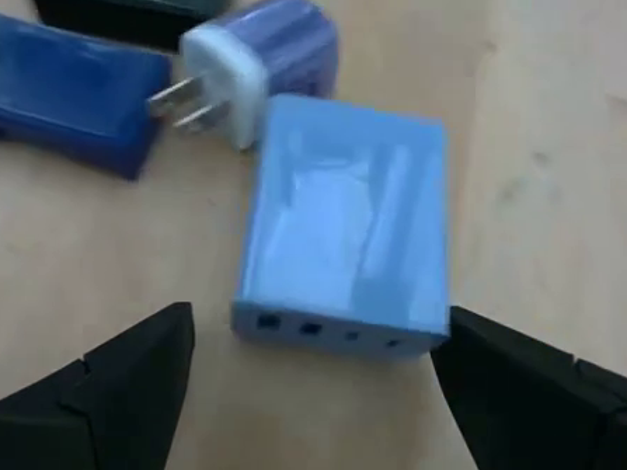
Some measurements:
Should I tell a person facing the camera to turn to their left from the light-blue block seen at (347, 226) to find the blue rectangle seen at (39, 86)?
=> no
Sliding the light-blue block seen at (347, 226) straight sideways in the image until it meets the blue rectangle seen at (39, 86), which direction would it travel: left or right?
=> left
